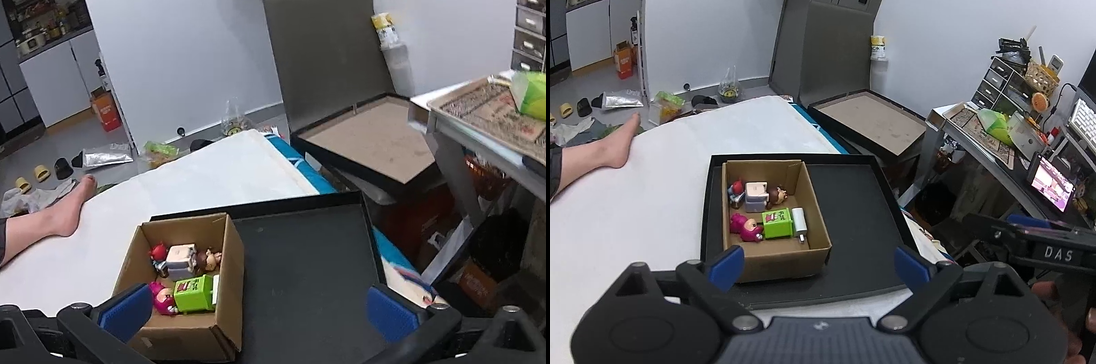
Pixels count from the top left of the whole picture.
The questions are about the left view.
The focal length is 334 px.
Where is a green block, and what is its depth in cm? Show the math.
Location: (195, 293)
Opposite edges: (192, 278), (195, 313)
Apparent size = √((195 − 192)² + (313 − 278)²) = 35 px
True size ≈ 5.1 cm
Depth = focal length × true size ÷ apparent size = 334 × 5.1 ÷ 35 = 48.7 cm
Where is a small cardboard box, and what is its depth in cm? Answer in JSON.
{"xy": [231, 268], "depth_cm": 45.1}
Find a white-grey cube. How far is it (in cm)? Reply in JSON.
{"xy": [180, 258], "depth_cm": 50.7}
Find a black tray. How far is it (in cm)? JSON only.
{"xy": [307, 268], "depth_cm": 51.3}
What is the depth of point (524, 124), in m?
0.324
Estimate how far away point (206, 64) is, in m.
1.608
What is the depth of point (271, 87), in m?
1.815
